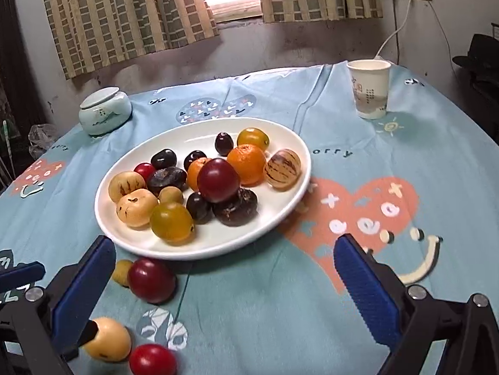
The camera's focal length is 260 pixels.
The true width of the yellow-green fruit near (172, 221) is 4.1 centimeters.
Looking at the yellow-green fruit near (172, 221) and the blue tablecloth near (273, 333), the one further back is the yellow-green fruit.
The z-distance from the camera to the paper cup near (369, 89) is 34.1 centimeters.
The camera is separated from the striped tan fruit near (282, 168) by 25.8 centimeters.
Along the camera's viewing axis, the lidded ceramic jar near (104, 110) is 55.2 centimeters out.
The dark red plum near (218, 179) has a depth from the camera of 23.1 centimeters.
